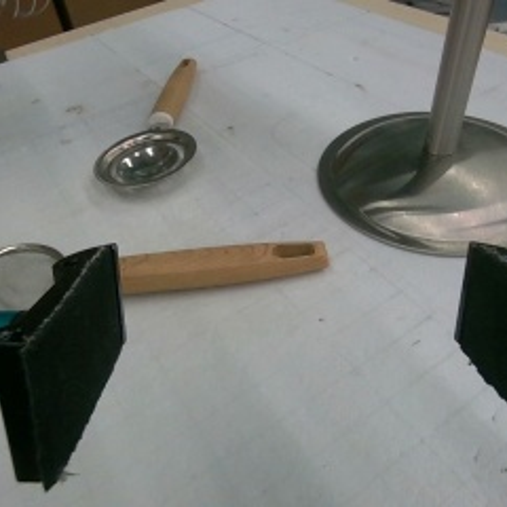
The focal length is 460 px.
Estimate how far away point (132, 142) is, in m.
0.341
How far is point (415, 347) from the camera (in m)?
0.205
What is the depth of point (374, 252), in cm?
25.0
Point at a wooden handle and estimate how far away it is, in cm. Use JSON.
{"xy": [216, 267], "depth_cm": 23.5}
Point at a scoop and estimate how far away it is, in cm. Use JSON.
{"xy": [155, 153], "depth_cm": 32.7}
